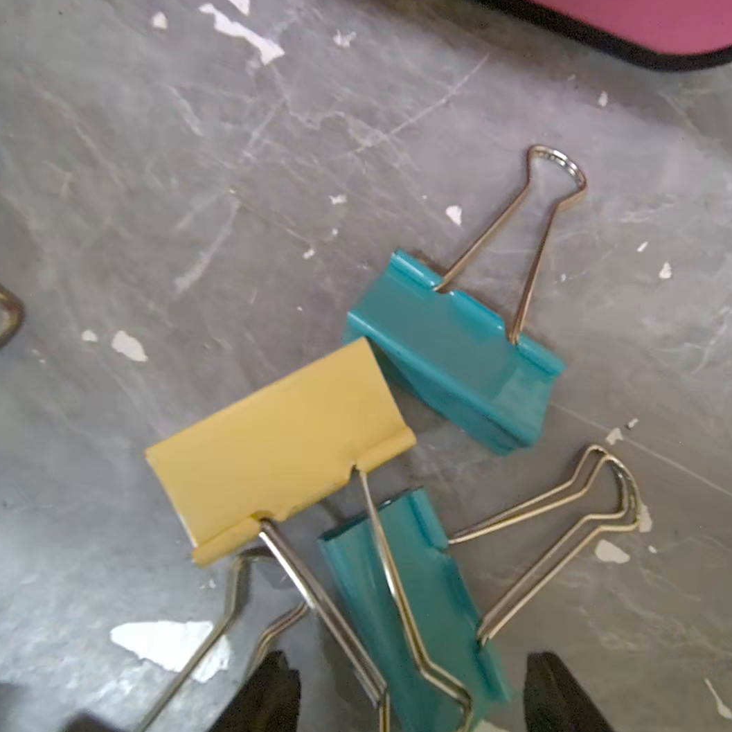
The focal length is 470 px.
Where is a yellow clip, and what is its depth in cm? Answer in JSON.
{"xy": [268, 456], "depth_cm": 9.9}
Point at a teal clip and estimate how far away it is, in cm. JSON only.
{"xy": [467, 361], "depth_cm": 11.2}
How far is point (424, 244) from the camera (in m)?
0.128
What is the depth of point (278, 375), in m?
0.119
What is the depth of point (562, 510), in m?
0.126
